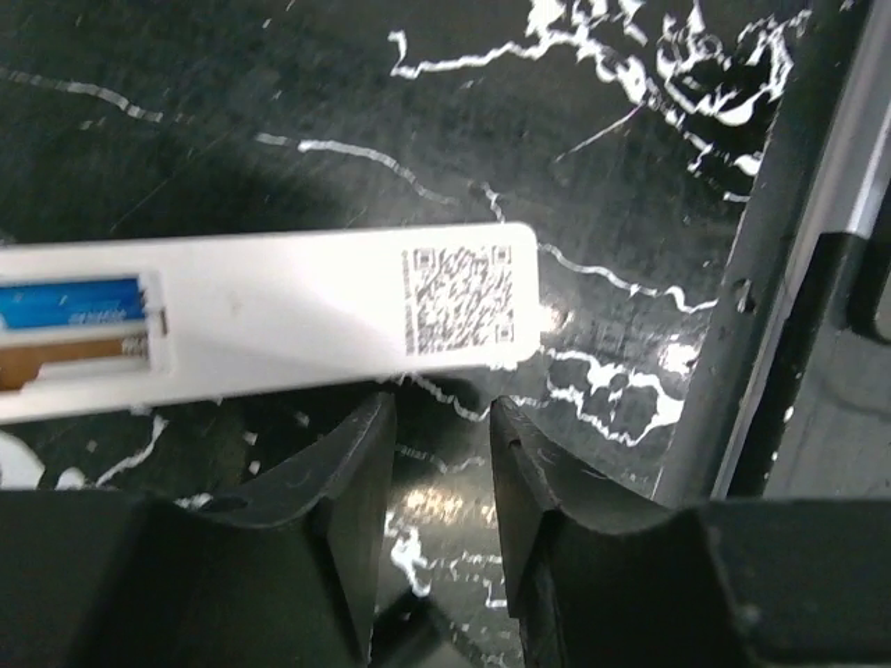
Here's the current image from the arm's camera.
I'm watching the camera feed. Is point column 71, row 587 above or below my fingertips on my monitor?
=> below
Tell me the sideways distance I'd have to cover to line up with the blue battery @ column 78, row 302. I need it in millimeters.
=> left by 79 millimeters
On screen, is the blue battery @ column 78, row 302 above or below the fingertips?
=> above
